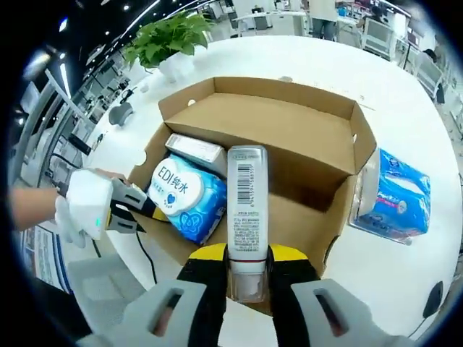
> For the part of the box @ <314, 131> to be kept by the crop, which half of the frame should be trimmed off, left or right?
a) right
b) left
b
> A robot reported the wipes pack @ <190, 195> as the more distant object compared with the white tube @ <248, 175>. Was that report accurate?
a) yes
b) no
a
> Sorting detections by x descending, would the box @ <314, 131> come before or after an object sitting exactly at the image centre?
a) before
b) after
a
